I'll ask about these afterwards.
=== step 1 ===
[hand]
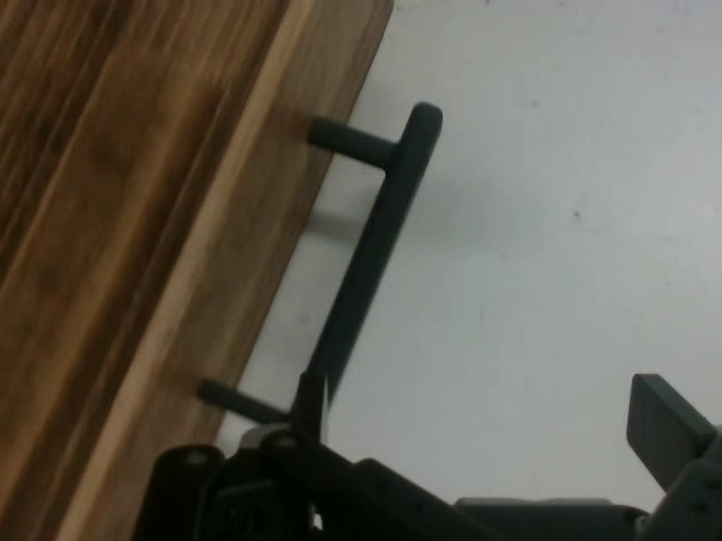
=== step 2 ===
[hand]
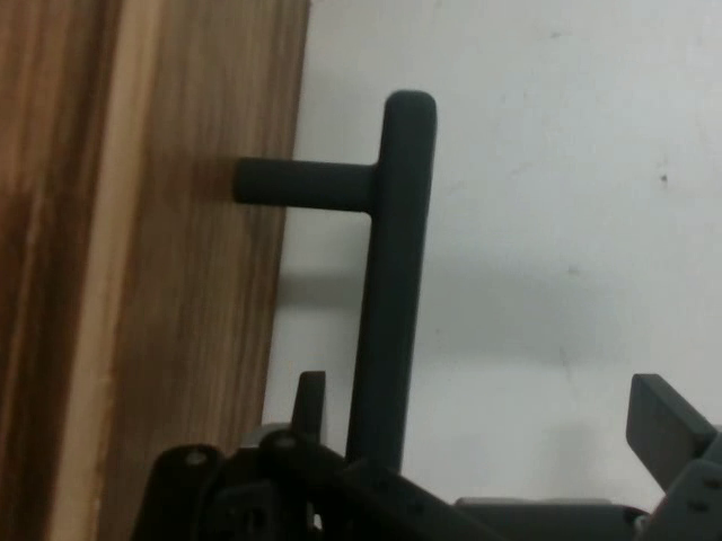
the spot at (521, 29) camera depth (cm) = 25.6
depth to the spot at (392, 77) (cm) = 26.5
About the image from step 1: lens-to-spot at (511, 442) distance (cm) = 34.1
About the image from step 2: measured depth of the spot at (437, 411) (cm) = 25.3
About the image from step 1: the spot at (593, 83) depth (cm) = 36.7
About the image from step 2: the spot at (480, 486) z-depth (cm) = 24.8
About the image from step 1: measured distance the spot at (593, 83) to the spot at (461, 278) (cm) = 12.6
